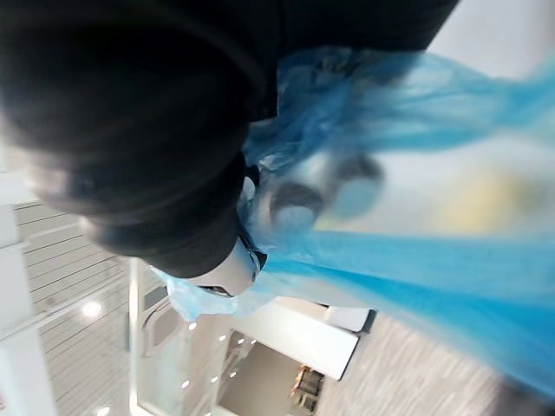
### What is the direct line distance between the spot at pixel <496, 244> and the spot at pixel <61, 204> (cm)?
approximately 13.6 cm

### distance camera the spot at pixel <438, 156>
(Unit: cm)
approximately 8.4 cm

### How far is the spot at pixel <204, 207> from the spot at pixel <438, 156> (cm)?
approximately 7.5 cm

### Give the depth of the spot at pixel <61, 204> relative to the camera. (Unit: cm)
approximately 5.6 cm

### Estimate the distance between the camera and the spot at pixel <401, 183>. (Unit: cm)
approximately 8.8 cm

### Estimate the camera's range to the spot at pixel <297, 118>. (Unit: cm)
approximately 8.2 cm

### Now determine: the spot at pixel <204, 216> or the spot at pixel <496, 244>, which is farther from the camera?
the spot at pixel <496, 244>

